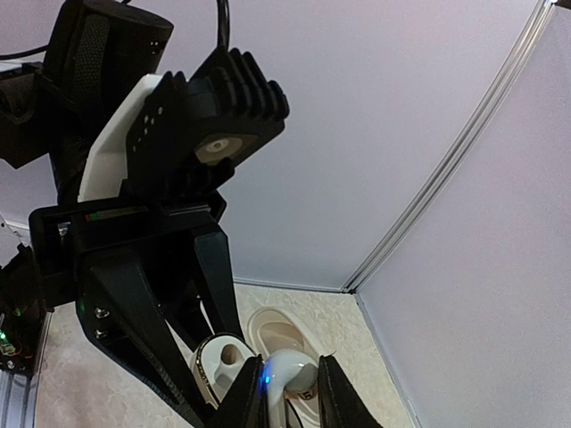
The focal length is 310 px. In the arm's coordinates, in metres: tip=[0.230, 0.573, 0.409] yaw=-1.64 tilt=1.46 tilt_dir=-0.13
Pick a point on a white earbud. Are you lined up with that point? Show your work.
White earbud: pixel (290, 370)
Spot straight below the gripper: (290, 369)
Error right in the picture ≈ -0.003 m
Error up in the picture ≈ -0.003 m
Picture right, in the arm's axes = (cos(yaw), sin(yaw)) = (cos(-1.64), sin(-1.64)) = (-0.069, -0.998)
Picture up, in the arm's axes = (-sin(yaw), cos(yaw)) = (0.998, -0.069)
Move = error right * picture right + error up * picture up = -0.003 * (-0.069, -0.998) + (-0.003) * (0.998, -0.069) = (-0.003, 0.003) m
Goal = tip + move = (0.230, 0.573) + (-0.003, 0.003) = (0.227, 0.576) m
Distance to move = sqrt((-0.003)^2 + 0.003^2) = 0.004 m
Lined up (within 0.02 m)? 0.004 < 0.02, so yes
